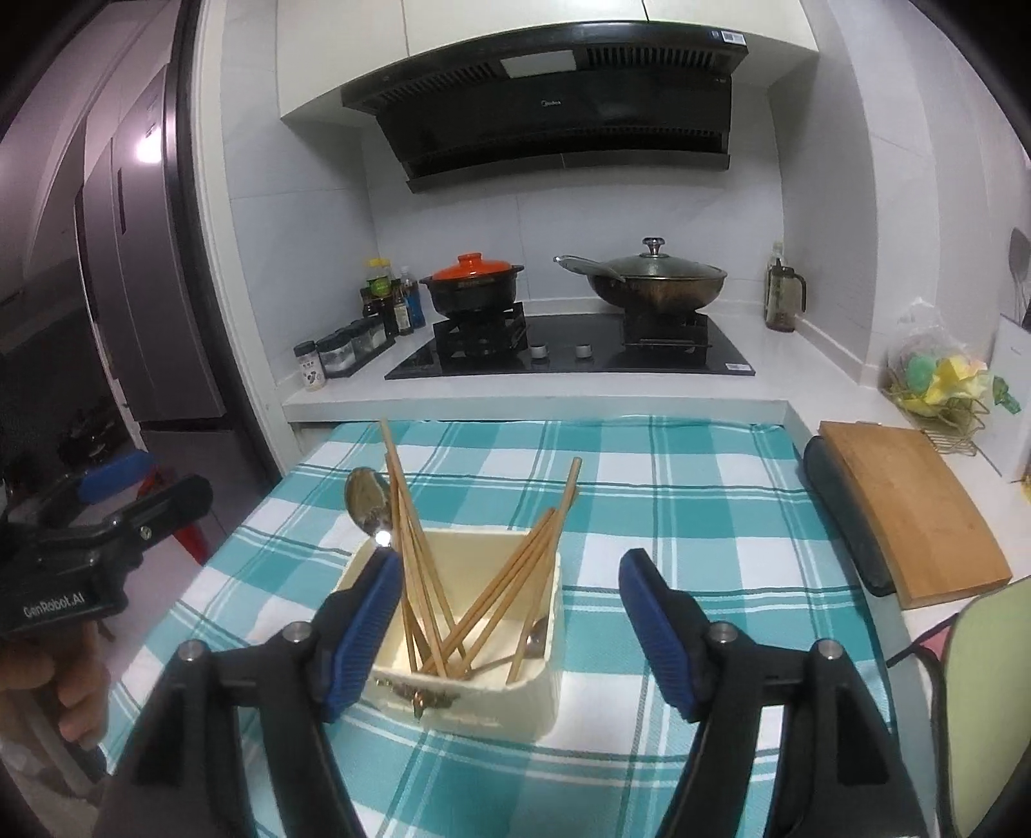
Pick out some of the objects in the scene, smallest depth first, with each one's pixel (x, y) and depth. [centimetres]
wooden chopstick: [516, 562]; 28.6 cm
metal spoon: [366, 492]; 28.8 cm
wooden chopstick: [426, 559]; 30.6 cm
spice jar: [307, 356]; 80.4 cm
spice jar: [336, 351]; 86.0 cm
black gas stove: [510, 340]; 88.0 cm
spice jar: [360, 329]; 94.2 cm
spice jar: [378, 335]; 102.5 cm

